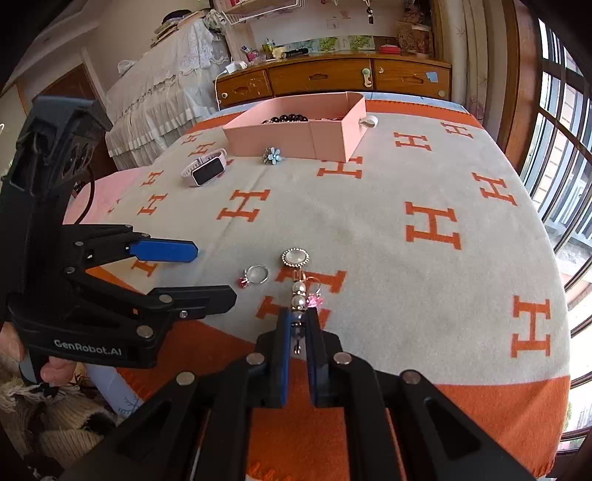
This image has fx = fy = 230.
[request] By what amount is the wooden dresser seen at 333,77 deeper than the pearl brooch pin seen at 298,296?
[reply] 63.1 centimeters
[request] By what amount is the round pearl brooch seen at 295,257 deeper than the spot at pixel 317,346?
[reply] 7.8 centimeters
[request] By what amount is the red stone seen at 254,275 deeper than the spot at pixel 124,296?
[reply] 7.9 centimeters
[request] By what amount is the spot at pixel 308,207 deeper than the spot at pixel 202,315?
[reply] 7.7 centimeters
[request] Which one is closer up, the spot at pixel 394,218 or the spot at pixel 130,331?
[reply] The spot at pixel 130,331
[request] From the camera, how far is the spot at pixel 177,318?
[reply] 10.4 centimeters
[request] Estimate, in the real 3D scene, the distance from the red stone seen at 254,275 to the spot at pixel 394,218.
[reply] 11.7 centimeters
